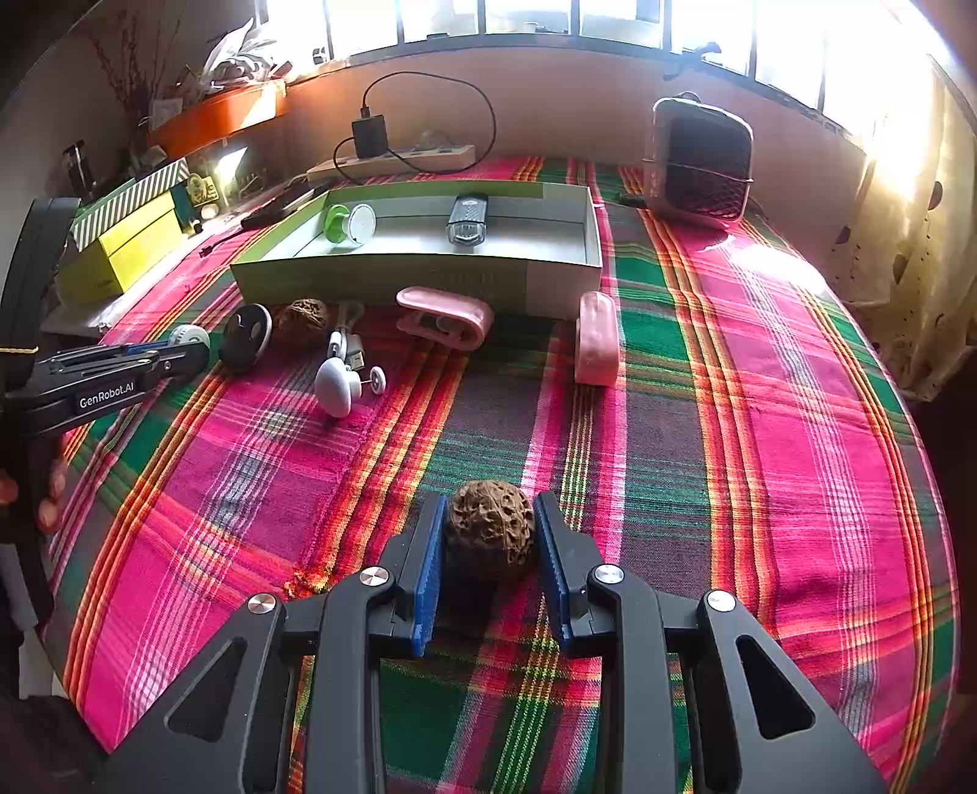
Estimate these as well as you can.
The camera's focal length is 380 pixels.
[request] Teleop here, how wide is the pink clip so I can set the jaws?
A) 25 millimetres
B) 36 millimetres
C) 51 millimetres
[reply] A
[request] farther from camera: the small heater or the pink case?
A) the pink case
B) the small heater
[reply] B
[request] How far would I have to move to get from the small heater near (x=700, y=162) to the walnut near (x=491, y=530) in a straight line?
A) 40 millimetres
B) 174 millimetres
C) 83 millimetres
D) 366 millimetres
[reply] D
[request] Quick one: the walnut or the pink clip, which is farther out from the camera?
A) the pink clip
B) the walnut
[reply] A
